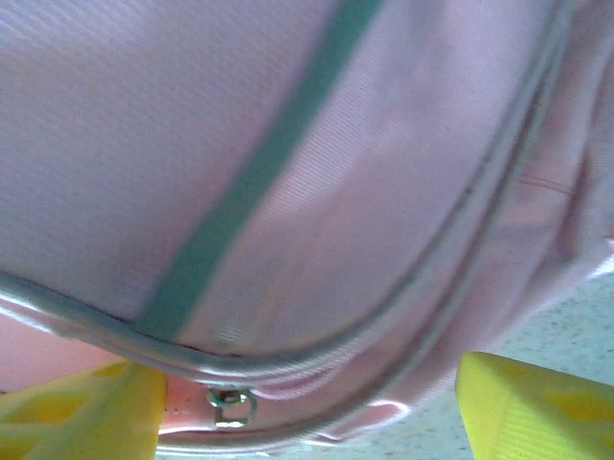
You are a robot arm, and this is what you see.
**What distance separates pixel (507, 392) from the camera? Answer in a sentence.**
From the lens, pixel (507, 392) is about 0.070 m away.

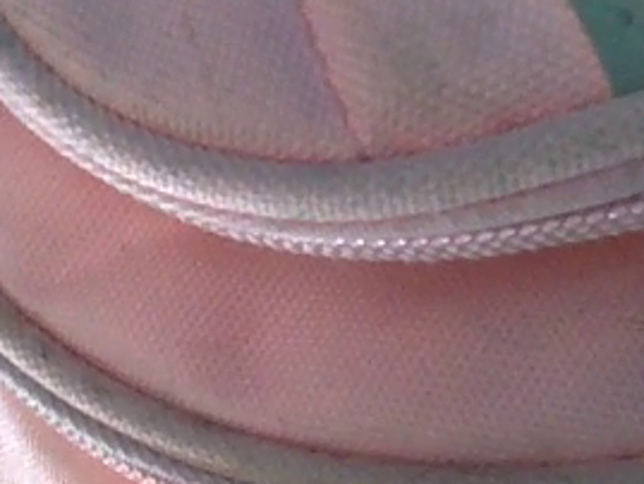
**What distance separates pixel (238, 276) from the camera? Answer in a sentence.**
From the lens, pixel (238, 276) is about 0.085 m away.

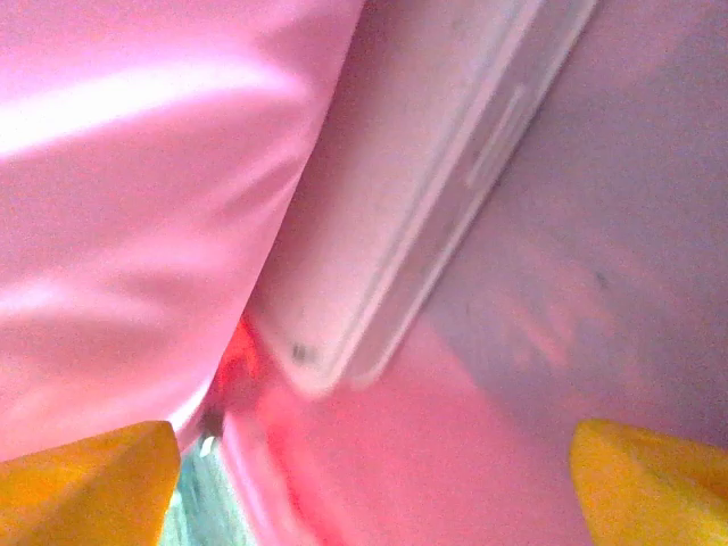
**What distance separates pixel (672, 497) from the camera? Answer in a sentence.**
From the lens, pixel (672, 497) is about 0.063 m away.

